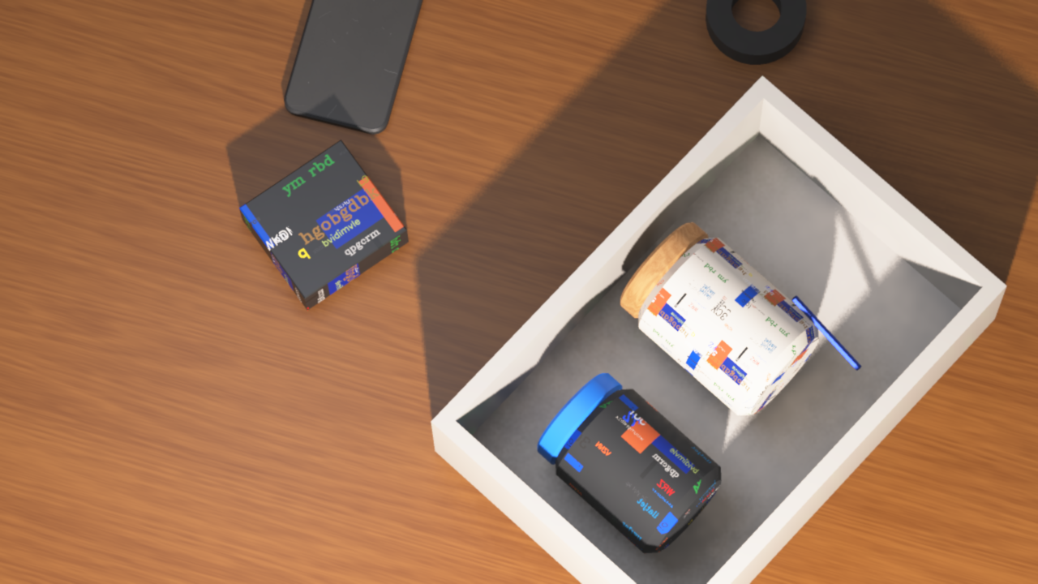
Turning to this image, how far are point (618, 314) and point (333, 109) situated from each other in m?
0.23

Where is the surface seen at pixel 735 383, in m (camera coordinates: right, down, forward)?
(0.132, 0.056, 2.502)

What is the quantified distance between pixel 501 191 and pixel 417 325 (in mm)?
103

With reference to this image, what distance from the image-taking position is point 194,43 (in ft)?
8.64

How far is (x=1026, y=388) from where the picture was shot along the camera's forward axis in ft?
8.41

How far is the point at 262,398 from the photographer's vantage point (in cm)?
256.9

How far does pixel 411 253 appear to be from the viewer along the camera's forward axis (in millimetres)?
2594

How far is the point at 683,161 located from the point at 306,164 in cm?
24.1

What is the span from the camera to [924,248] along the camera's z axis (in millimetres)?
2534

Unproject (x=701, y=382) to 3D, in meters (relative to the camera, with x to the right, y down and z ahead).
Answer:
(0.113, 0.056, 2.528)

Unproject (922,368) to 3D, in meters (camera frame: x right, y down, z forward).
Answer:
(0.245, 0.046, 2.491)

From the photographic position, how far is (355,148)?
2.61 m

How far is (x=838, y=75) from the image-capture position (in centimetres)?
262.3

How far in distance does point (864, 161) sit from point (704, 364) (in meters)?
0.19

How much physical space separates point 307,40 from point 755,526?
1.391 ft

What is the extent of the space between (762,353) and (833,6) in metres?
0.27

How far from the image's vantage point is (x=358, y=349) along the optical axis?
2.58m

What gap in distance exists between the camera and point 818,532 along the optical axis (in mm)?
2541
